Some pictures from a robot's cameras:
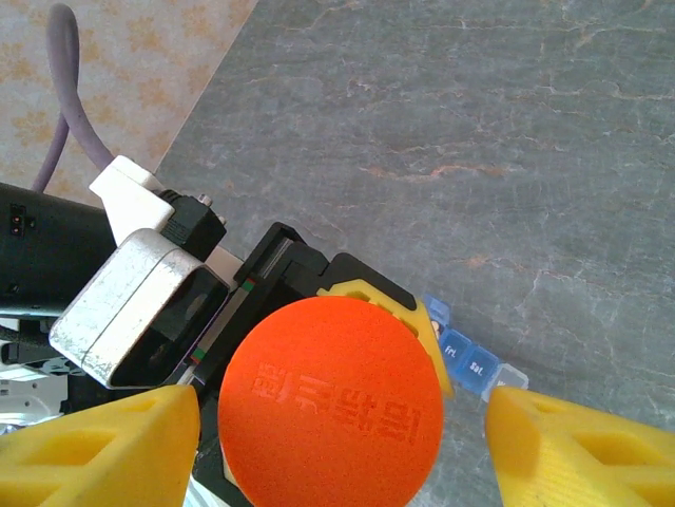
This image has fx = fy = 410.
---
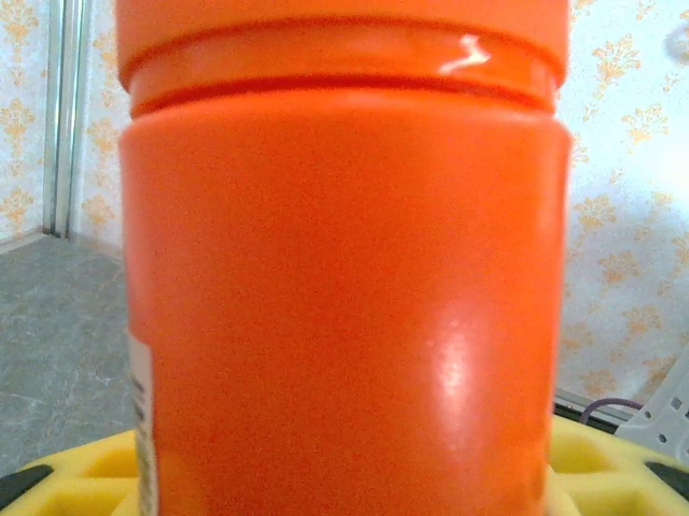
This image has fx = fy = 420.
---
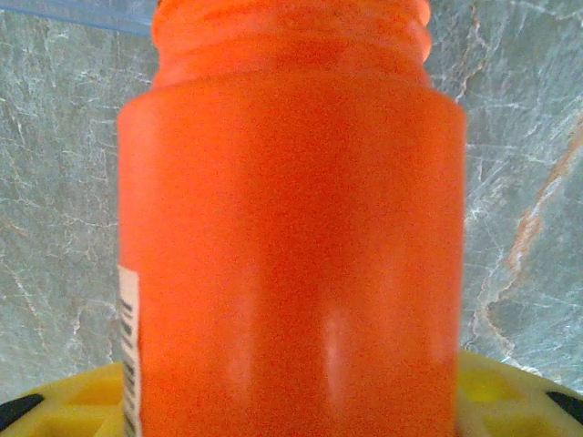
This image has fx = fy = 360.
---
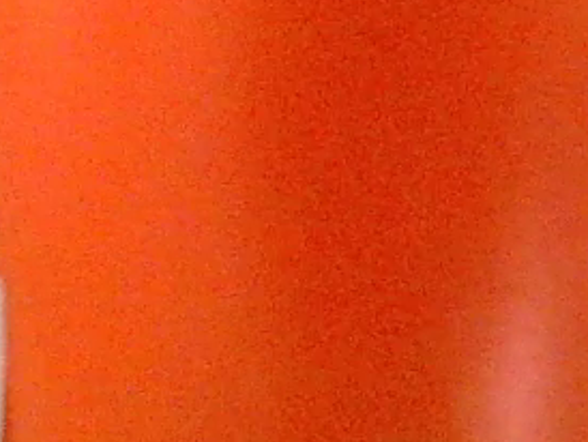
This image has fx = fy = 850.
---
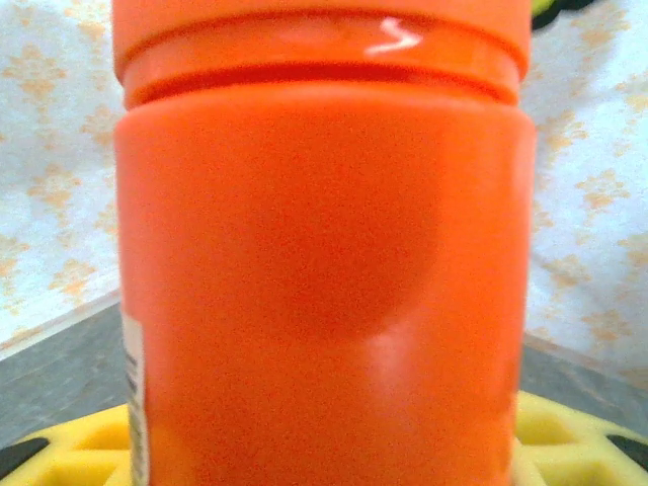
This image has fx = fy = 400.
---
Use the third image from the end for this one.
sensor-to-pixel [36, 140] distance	13.2 cm.
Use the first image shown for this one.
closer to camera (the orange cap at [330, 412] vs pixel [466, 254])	The orange cap at [330, 412].
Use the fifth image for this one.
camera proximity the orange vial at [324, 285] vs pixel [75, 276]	The orange vial at [324, 285].
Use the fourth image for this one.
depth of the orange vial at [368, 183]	4.8 cm.
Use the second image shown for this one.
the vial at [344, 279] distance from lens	4.5 cm.
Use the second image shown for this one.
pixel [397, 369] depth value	4.6 cm.
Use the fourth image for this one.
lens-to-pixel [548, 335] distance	5.0 cm.
